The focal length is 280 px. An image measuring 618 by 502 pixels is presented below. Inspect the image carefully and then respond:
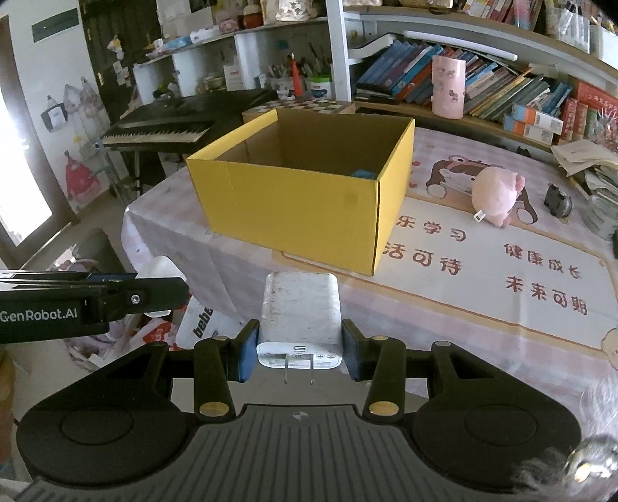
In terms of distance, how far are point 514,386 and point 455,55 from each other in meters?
0.828

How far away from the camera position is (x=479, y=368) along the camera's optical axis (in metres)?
0.067

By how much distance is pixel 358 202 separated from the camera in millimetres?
253

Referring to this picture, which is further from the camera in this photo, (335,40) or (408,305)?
(335,40)

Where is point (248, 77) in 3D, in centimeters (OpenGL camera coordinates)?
(-18.6, 67.6, -92.5)

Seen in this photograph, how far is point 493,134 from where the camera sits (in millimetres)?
604

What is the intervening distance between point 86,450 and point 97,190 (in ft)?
9.522

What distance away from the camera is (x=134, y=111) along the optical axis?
1.236 m

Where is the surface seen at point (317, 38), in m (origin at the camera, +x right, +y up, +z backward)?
(0.075, 0.810, -0.848)

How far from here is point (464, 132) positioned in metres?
0.641

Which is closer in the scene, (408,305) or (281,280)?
(281,280)

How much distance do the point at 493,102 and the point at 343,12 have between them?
465 mm

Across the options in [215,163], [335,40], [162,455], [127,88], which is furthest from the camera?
[127,88]

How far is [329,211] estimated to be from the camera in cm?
27.5

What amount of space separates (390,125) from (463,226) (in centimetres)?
18.0

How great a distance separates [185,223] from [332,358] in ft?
1.246

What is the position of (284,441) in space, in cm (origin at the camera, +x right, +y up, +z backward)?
(-0.3, -3.6, -4.8)

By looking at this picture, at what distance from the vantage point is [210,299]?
529mm

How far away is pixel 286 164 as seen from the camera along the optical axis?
0.525 metres

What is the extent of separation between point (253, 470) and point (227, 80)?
1.252 metres

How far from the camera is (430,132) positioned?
63.2 centimetres

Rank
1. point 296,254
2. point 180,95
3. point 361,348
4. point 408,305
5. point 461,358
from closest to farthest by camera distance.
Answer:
point 461,358, point 361,348, point 408,305, point 296,254, point 180,95

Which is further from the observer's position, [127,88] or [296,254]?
[127,88]
